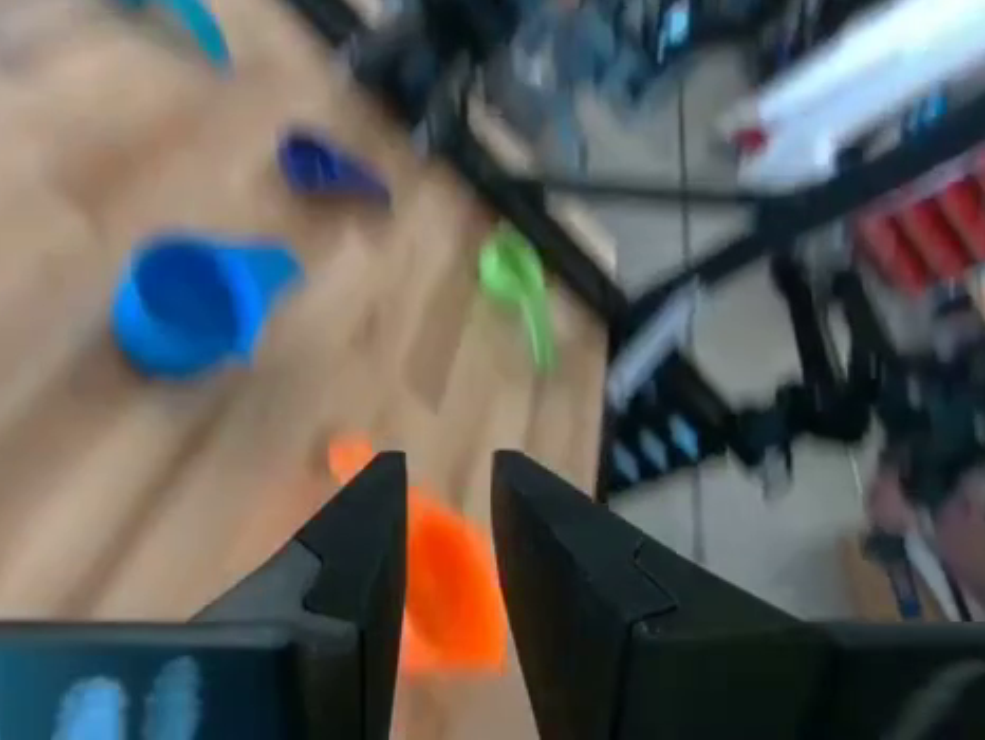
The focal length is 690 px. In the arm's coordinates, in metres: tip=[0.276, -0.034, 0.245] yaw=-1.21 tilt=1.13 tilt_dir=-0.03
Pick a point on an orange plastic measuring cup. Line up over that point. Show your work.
Orange plastic measuring cup: at (457, 609)
Where the gripper would land: (6, 714)
Gap right in the picture ≈ 0.224 m
Gap up in the picture ≈ 0.079 m
Picture right, in the arm's axes = (cos(yaw), sin(yaw)) = (cos(-1.21), sin(-1.21)) = (0.353, -0.936)
Picture up, in the arm's axes = (-sin(yaw), cos(yaw)) = (0.936, 0.353)
Move = gap right × picture right + gap up × picture up = 0.224 × (0.353, -0.936) + 0.079 × (0.936, 0.353) = (0.153, -0.182) m
New position = tip + move = (0.276, -0.034) + (0.153, -0.182) = (0.429, -0.216) m
Length of the move = √(0.153² + (-0.182)²) = 0.238 m
Already lined up (within 0.02 m)? 0.238 ≥ 0.02, so no
